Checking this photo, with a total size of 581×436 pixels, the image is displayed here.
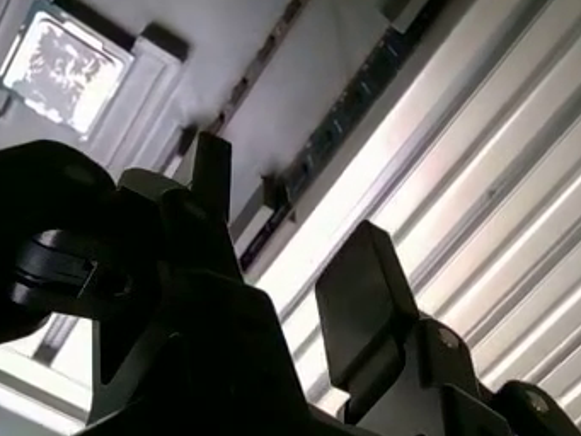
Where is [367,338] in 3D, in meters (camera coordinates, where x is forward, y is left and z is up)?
(0.130, -0.015, -0.023)

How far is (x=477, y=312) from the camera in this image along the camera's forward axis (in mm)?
300

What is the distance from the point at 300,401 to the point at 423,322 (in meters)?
0.051

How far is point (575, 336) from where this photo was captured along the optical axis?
30.8 centimetres

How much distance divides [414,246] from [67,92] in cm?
15.0

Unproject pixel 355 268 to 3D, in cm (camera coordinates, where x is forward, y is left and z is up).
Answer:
(15.0, -1.4, -1.1)

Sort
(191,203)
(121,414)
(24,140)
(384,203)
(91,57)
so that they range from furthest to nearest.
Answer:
(384,203) > (24,140) > (91,57) > (191,203) > (121,414)

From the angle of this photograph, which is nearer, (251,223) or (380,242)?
(380,242)

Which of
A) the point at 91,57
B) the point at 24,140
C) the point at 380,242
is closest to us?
the point at 380,242

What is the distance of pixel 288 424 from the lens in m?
0.075

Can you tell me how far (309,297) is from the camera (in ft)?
0.969

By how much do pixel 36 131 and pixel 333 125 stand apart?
0.359 ft

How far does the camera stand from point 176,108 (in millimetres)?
244

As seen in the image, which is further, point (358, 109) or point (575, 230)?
point (575, 230)

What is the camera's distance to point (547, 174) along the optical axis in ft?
0.888

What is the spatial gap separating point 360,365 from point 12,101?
0.563ft

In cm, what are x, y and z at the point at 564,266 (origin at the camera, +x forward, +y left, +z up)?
(29.0, -11.6, -2.1)

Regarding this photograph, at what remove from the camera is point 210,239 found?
4.41 inches

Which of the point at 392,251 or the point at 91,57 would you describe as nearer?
the point at 392,251

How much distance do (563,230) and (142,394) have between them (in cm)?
23.8

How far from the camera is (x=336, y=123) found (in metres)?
0.246

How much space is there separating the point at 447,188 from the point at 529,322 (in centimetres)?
8.0

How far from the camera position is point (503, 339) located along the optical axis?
307 mm
